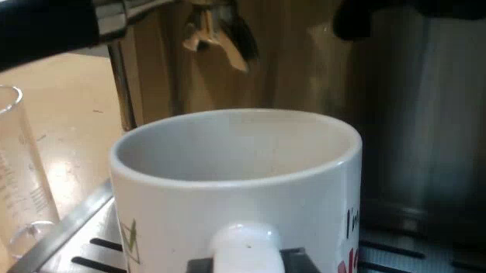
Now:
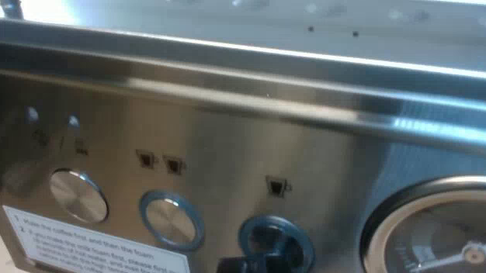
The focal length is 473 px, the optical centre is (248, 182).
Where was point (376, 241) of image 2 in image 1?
out of view
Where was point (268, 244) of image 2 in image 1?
out of view
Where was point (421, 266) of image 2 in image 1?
out of view
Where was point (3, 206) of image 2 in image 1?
out of view
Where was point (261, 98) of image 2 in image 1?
out of view
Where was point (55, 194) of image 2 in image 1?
out of view
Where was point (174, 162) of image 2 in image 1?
out of view
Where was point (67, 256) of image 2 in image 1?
out of view
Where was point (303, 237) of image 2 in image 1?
out of view
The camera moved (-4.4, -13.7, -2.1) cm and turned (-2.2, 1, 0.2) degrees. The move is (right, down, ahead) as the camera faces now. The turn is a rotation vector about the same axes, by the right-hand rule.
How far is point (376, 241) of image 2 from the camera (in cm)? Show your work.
In image 1: out of view, so can't triangulate
Depth by eye ~ 10.9 cm
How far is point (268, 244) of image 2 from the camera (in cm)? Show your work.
In image 1: out of view, so can't triangulate
Depth by eye ~ 12.1 cm
